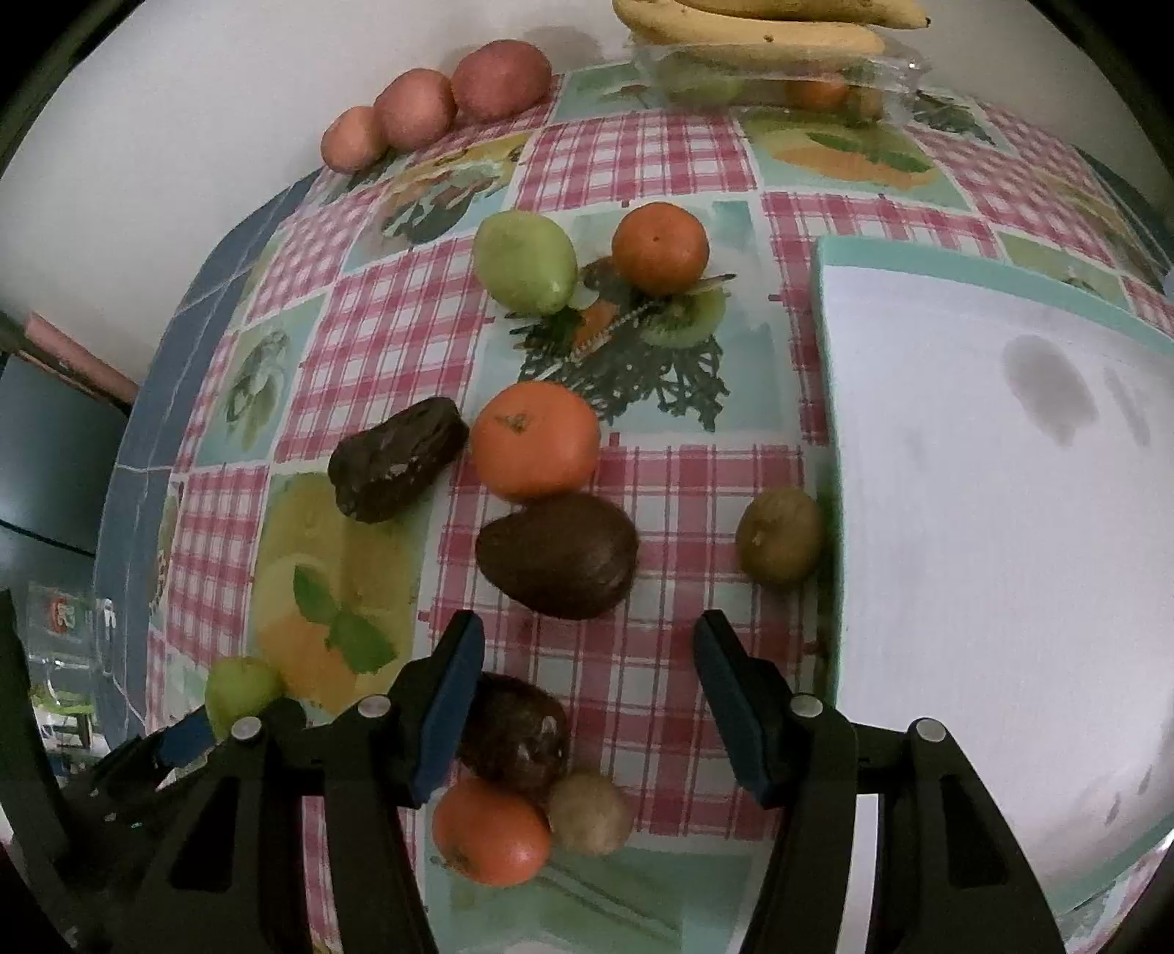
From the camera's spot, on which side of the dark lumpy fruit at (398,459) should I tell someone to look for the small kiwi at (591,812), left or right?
Right.
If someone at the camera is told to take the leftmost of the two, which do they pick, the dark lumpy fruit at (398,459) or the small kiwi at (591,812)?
The dark lumpy fruit.
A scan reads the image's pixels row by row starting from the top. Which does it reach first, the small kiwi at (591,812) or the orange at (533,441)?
The orange.
